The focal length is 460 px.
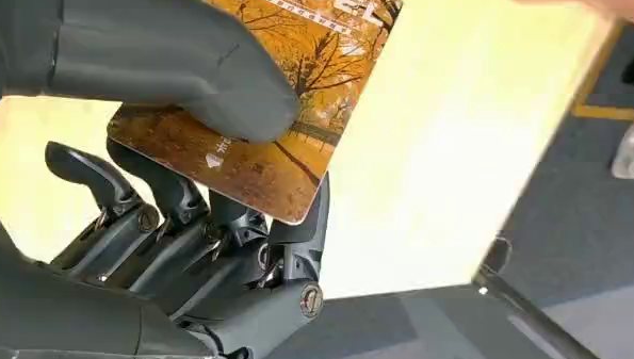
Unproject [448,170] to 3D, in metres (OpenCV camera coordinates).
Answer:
(0.107, -0.007, 0.387)

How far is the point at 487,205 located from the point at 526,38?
0.497ft

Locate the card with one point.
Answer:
[324, 70]

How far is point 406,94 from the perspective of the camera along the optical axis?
12.80 inches

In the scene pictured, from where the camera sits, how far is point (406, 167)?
0.362 m

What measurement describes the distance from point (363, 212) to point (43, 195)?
22.4 centimetres

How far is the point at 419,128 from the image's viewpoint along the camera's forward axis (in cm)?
34.7

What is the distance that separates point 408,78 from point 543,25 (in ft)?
0.408

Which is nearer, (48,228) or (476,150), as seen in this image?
(48,228)

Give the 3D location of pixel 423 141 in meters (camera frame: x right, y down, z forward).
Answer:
(0.080, -0.029, 0.356)

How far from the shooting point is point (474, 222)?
1.451 ft

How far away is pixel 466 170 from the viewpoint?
398mm

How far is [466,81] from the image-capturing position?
348 mm

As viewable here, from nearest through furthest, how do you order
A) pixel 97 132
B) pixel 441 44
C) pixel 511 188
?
pixel 97 132 → pixel 441 44 → pixel 511 188

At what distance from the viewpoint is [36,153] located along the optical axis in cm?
22.7

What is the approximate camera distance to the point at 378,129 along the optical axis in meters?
0.328

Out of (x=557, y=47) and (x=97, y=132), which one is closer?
(x=97, y=132)

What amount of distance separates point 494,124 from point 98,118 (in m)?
0.300
